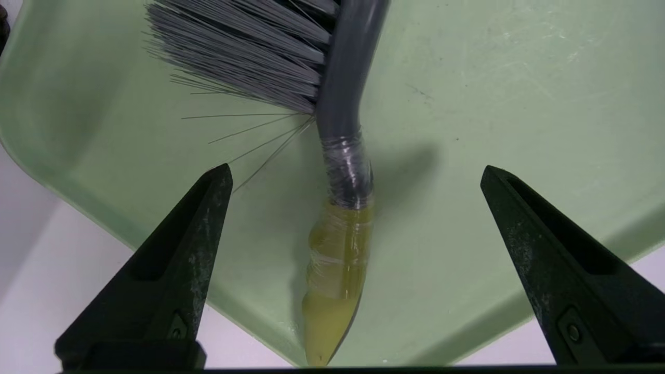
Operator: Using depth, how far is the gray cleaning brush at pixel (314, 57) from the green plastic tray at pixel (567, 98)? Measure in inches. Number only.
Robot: 4.3
